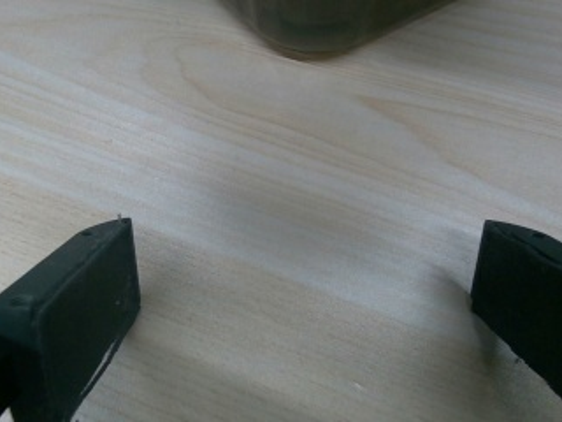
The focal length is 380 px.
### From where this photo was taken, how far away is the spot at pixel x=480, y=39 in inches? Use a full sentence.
The z-distance from the camera to the spot at pixel x=480, y=39 is 5.8 in.

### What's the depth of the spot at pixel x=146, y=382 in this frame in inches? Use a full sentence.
The scene depth at the spot at pixel x=146, y=382 is 3.5 in.

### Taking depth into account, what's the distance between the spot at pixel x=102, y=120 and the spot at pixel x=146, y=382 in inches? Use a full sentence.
Going straight from the spot at pixel x=102, y=120 to the spot at pixel x=146, y=382 covers 3.4 in.

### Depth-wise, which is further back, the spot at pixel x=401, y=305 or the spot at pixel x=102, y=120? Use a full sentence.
Depth comparison of the spot at pixel x=401, y=305 and the spot at pixel x=102, y=120: the farther is the spot at pixel x=102, y=120.

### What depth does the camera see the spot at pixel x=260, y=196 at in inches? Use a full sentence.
The spot at pixel x=260, y=196 has a depth from the camera of 4.5 in.

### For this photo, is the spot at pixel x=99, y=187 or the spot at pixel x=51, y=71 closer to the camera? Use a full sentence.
In the comparison between the spot at pixel x=99, y=187 and the spot at pixel x=51, y=71, the closer to the camera is the spot at pixel x=99, y=187.

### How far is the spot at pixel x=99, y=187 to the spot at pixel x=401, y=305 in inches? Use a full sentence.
The distance from the spot at pixel x=99, y=187 to the spot at pixel x=401, y=305 is 3.7 in.

